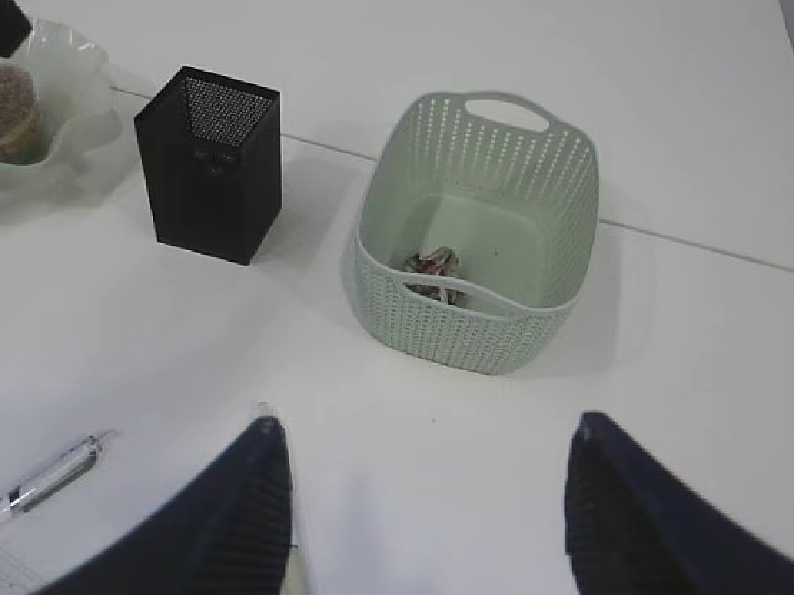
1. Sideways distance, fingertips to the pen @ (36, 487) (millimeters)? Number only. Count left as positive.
207
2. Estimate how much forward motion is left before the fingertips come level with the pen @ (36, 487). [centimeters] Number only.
21.1
